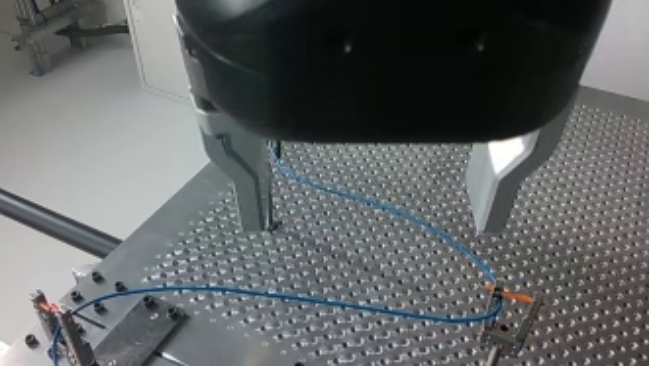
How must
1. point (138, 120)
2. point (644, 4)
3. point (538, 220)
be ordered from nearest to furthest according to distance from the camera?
point (538, 220), point (644, 4), point (138, 120)

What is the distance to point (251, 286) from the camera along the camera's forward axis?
63.0 cm

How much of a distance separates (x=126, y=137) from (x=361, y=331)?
152.2cm

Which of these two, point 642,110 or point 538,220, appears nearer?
point 538,220

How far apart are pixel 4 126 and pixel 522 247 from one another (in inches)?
71.56

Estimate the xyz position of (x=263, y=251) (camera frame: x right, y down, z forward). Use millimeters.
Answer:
(-68, 77, 669)

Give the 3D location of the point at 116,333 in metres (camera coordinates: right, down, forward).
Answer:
(-0.200, 0.146, 0.578)

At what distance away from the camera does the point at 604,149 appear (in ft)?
2.725

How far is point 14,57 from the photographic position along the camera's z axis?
2.296 meters

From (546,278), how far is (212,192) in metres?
0.401

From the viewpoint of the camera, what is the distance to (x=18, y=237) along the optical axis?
1.622m

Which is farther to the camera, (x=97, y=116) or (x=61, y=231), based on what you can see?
(x=97, y=116)

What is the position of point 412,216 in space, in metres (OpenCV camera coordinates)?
(0.106, 0.040, 0.714)

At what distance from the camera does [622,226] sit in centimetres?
71.3

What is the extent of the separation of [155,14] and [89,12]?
0.542 meters

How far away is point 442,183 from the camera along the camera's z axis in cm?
76.5

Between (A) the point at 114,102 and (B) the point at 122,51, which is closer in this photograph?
(A) the point at 114,102

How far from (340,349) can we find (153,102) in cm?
168.7

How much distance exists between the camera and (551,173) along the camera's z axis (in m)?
0.789

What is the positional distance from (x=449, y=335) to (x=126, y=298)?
1.083 feet

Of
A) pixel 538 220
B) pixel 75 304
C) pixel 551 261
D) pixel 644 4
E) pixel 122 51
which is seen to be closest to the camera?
pixel 75 304

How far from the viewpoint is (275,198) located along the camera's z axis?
0.737 metres

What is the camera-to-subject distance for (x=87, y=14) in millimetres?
2296
